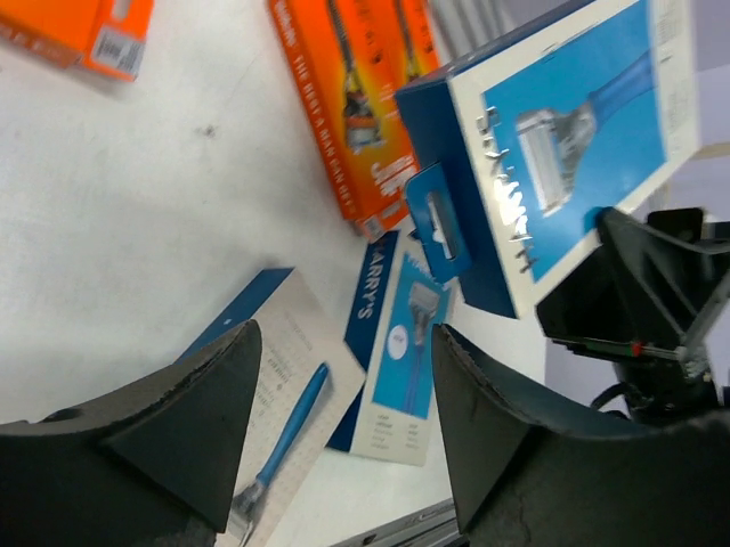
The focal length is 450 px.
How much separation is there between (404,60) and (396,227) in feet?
0.51

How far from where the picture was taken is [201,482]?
0.10 metres

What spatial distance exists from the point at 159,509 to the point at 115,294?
7.44 inches

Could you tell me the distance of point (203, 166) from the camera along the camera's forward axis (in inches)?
10.97

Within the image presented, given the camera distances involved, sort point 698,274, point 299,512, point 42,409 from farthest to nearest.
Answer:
point 299,512 > point 698,274 > point 42,409

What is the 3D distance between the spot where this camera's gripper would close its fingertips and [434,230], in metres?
0.07

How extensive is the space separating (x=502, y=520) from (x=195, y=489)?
61 mm

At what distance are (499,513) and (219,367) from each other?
0.07m

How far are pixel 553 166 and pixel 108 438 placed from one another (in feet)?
0.65

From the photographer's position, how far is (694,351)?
0.24 m

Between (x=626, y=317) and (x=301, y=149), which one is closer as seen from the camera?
(x=626, y=317)

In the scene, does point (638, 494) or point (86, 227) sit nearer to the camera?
point (638, 494)

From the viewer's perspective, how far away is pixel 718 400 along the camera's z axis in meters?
0.28

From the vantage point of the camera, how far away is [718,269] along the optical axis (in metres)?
0.26

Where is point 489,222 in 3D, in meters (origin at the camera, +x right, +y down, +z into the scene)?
(0.052, -0.023, 0.185)

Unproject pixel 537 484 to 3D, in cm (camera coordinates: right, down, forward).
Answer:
(2.4, 2.8, 6.1)

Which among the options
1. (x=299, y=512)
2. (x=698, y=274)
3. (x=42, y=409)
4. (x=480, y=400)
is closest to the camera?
(x=480, y=400)

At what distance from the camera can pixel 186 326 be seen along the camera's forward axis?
0.878 feet

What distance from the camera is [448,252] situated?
19.7cm

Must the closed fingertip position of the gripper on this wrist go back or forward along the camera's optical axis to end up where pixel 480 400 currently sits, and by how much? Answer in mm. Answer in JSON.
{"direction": "back", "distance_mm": 60}

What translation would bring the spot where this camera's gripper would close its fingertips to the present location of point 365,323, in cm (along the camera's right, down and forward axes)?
(0.7, 1.9, 22.0)

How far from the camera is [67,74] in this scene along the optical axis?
22.0cm

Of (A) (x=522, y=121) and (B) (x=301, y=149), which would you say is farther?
(B) (x=301, y=149)

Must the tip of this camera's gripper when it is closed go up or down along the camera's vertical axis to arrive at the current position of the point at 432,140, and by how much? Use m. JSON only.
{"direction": "up", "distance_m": 0.074}

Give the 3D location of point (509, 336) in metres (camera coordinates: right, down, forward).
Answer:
(0.218, 0.086, 0.666)

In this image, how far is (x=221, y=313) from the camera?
286 mm

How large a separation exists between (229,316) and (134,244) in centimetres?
6.9
